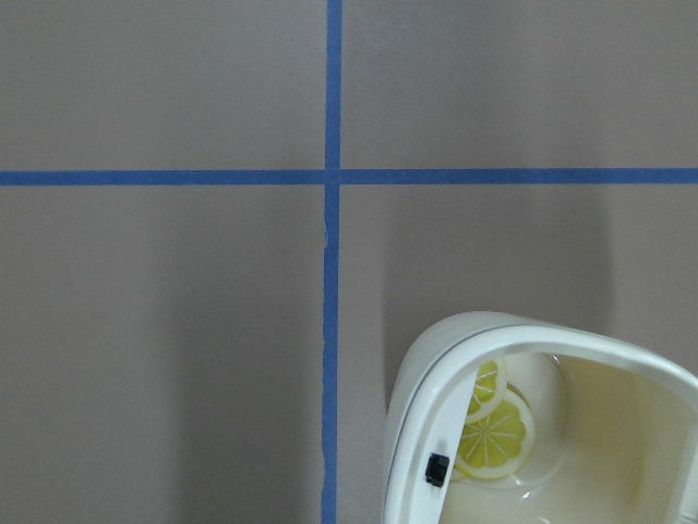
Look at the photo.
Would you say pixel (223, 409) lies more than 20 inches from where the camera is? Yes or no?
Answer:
no
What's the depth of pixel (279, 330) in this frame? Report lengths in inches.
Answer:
I'd estimate 13.3 inches.
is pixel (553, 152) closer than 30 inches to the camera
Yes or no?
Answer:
yes
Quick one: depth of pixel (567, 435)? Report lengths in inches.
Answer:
Approximately 12.6 inches.
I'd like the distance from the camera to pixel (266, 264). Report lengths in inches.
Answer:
The depth is 13.3 inches.
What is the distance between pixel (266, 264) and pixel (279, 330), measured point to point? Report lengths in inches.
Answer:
About 1.8 inches, straight-line.
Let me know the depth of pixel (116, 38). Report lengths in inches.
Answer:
13.6 inches.
